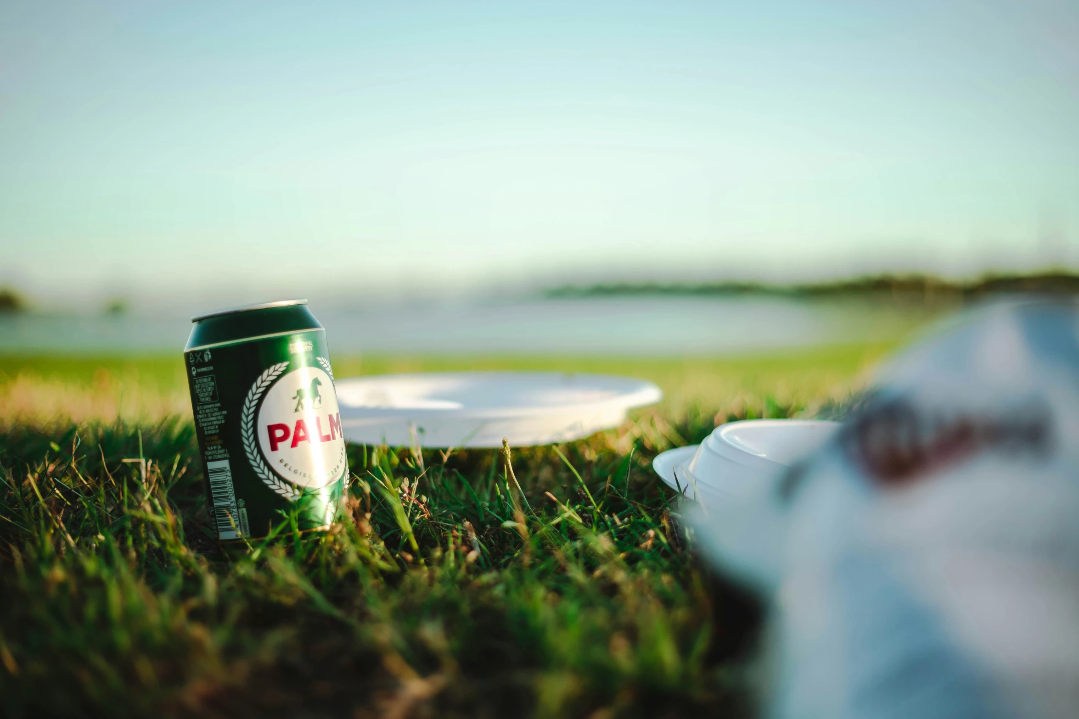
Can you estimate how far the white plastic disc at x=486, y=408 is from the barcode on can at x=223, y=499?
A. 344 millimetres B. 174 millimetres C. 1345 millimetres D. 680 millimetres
B
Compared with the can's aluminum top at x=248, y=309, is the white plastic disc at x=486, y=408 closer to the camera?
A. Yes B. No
B
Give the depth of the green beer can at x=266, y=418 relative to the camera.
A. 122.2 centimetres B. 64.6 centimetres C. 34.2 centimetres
C
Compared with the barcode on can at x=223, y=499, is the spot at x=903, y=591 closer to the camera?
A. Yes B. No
A
